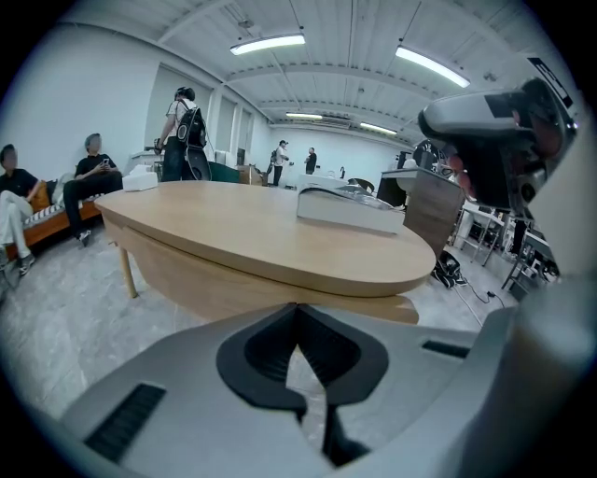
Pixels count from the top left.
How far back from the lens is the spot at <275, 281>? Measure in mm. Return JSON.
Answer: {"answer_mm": 108}
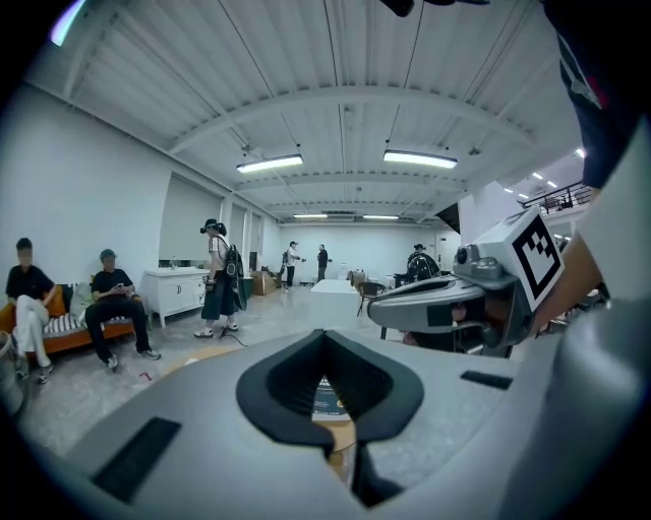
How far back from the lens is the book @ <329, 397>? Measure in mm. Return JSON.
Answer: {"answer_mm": 492}
